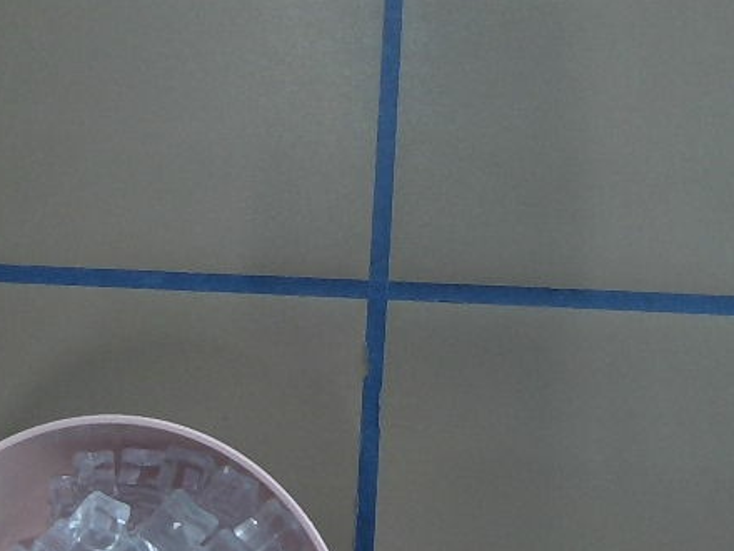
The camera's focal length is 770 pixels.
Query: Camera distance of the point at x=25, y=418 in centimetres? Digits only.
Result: 40.1
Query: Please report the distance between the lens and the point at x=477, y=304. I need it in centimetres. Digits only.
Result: 40.8
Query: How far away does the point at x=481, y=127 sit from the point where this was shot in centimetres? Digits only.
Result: 42.4
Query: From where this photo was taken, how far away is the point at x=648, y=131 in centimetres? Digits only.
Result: 42.2
